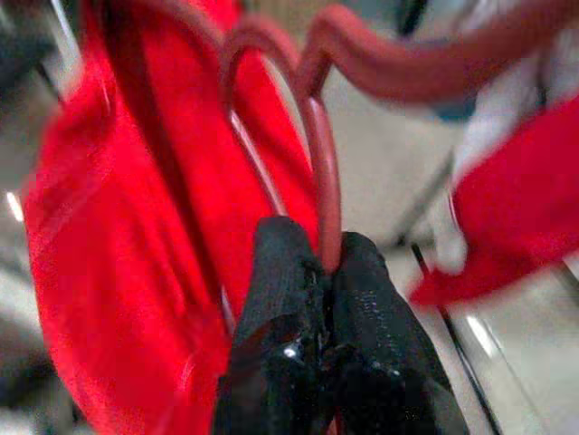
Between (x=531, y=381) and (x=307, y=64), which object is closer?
(x=307, y=64)

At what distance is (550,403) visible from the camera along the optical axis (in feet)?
2.630

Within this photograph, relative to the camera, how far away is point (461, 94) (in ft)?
0.189

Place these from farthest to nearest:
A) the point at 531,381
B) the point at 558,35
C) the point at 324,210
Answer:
the point at 531,381
the point at 324,210
the point at 558,35

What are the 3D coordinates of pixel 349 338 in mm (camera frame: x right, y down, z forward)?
(10, 21, 61)

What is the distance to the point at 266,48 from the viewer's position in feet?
0.271

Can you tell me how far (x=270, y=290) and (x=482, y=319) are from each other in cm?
97.7

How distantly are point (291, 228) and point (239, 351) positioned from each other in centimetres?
3.1

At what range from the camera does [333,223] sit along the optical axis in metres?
0.076

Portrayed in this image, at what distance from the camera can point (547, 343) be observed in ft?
2.850

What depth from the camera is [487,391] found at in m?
0.801

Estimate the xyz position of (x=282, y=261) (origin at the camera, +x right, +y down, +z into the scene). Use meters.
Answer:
(-0.001, 0.009, 0.071)

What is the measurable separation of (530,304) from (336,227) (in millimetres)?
1054

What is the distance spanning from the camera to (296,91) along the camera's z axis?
75 millimetres

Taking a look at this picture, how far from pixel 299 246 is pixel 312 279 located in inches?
0.39

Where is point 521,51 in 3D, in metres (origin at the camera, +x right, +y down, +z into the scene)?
(0.033, -0.023, 0.052)

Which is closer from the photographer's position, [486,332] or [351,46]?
[351,46]

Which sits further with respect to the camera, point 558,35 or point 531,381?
point 531,381

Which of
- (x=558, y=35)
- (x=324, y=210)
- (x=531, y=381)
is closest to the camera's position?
(x=558, y=35)

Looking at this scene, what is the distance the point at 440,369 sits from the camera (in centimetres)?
6.1

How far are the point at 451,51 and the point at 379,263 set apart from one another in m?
0.042

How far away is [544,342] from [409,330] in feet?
3.404

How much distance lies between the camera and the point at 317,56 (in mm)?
65
